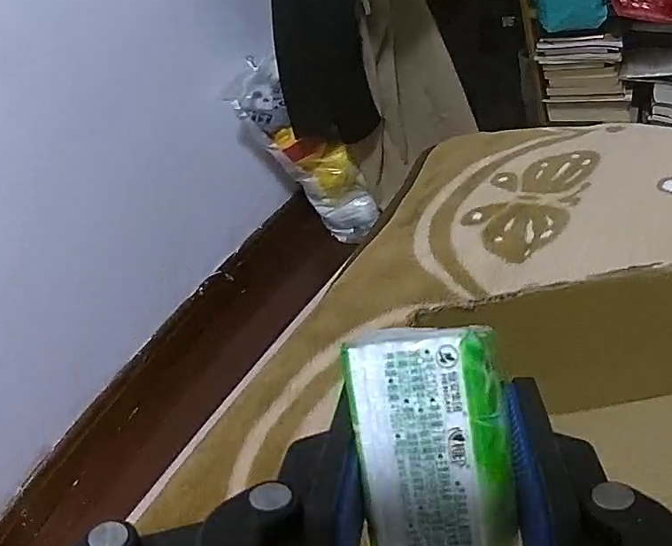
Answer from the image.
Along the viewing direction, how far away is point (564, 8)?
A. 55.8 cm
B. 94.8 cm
B
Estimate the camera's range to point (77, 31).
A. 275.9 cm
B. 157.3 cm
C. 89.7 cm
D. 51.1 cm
C
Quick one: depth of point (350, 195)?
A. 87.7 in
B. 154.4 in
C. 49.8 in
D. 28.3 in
C
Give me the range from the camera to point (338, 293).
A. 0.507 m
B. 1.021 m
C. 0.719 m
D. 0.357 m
A
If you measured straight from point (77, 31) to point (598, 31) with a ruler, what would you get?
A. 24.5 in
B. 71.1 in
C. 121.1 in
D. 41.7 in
D
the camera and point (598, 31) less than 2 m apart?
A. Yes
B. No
A
